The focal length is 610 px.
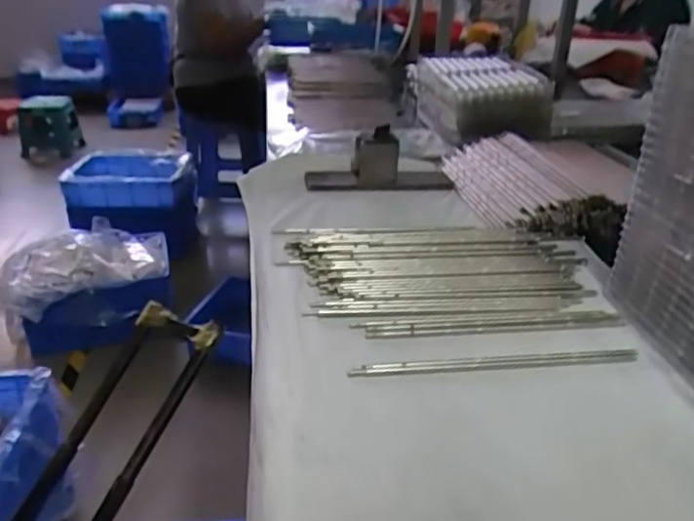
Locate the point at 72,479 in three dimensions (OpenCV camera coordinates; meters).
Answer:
(-0.509, 0.406, 1.130)

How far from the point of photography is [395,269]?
63.1 centimetres

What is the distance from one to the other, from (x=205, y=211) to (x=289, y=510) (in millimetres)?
2103

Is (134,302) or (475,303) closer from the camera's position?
(475,303)

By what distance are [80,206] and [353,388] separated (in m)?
1.764

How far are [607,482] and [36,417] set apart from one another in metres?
1.000

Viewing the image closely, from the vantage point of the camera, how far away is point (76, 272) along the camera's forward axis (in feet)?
5.216

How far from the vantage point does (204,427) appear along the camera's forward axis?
146.8 centimetres

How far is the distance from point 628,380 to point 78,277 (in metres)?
1.431

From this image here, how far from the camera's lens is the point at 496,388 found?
0.488 m

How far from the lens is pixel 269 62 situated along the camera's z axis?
4.957 ft

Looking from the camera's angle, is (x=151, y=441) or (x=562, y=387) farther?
(x=151, y=441)

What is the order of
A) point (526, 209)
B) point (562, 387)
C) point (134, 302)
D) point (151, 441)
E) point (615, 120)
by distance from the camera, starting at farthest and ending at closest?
1. point (134, 302)
2. point (615, 120)
3. point (151, 441)
4. point (526, 209)
5. point (562, 387)

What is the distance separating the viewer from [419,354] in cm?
52.5

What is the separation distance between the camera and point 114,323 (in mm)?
1666

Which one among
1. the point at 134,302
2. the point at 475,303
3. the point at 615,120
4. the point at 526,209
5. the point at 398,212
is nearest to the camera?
the point at 475,303

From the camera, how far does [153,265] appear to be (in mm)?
1665

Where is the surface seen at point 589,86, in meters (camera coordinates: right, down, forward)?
(0.546, -0.393, 1.374)

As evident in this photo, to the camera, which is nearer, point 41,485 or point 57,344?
point 41,485

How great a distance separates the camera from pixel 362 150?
2.791ft

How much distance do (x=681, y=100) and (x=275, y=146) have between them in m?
0.632

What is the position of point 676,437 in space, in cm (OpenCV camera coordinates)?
(23.9, 12.8, 44.1)

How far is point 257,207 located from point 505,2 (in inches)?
85.92
